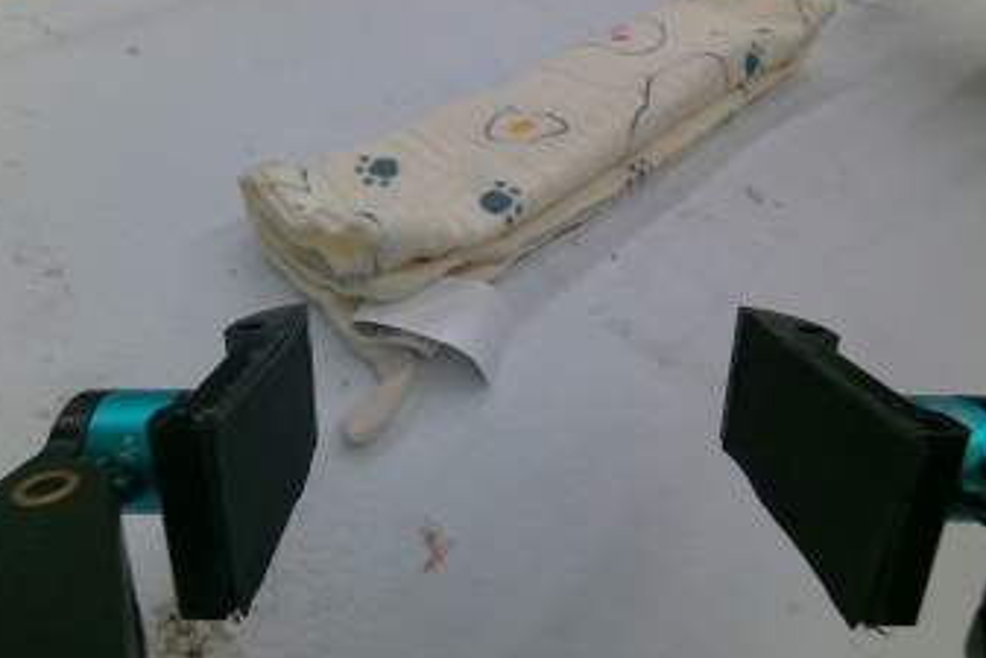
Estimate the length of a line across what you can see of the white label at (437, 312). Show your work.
Real size: about 2.4 cm
Edges: (422, 352), (450, 282)
Size in the image = sqrt((450 - 422)^2 + (352 - 282)^2) = 75 px
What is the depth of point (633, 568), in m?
0.156
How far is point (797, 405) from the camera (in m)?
0.085
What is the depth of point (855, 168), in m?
0.270
